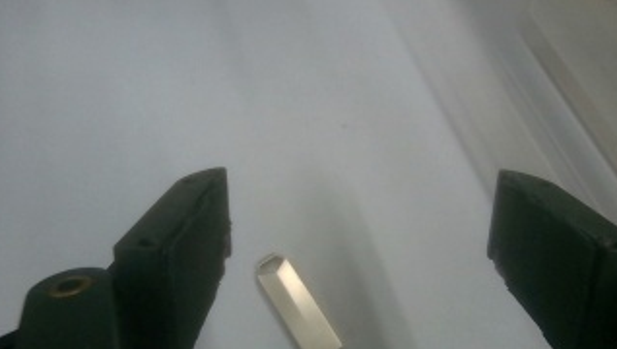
Is the surface at (268, 231) less than 8 cm away from where the picture was taken? Return a boolean.
Answer: False
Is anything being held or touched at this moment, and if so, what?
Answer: No, nothing is being held or touched.
Need the closer of the surface at (74, 196) and the surface at (245, 24) to the camera.
Answer: The surface at (74, 196).
How far from the camera would you say the small silver USB stick at (297, 309) is, in centimeters?
Answer: 14.4 cm.
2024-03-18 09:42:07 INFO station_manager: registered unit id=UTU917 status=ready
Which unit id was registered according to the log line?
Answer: UTU917
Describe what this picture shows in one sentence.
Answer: Two dark gripper fingers are open above a pale grey surface, with a shiny, slim metallic object lying between them at the bottom of the view.
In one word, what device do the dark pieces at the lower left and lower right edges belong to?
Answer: Gripper
